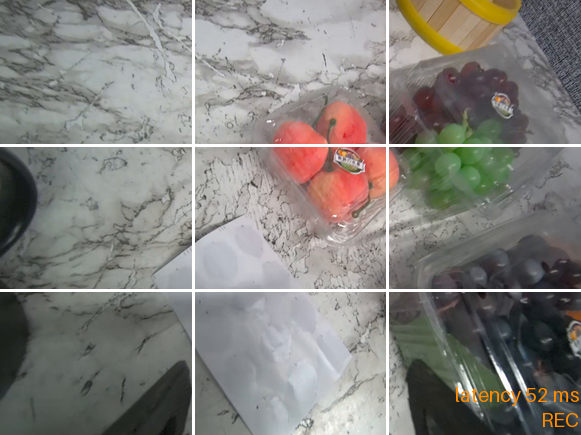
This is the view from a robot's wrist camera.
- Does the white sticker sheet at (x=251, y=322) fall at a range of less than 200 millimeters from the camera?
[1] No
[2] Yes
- 2
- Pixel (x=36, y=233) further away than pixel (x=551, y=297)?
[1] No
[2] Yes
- 1
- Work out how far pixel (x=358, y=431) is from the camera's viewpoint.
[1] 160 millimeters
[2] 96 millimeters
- 1
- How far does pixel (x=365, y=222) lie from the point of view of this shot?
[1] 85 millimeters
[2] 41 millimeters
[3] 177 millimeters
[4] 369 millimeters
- 3
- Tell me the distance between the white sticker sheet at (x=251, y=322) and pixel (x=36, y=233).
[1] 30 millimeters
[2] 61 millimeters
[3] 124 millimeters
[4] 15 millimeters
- 3
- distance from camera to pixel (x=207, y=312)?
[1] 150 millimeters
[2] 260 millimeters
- 1
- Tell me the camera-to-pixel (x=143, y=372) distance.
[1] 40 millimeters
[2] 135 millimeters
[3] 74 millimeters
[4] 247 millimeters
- 2
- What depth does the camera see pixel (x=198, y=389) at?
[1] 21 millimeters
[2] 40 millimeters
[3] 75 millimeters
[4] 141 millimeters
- 4
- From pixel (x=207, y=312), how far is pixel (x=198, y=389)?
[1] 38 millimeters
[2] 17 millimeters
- 1
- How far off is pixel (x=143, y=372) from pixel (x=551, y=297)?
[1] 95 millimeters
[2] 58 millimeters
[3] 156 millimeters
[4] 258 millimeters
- 4
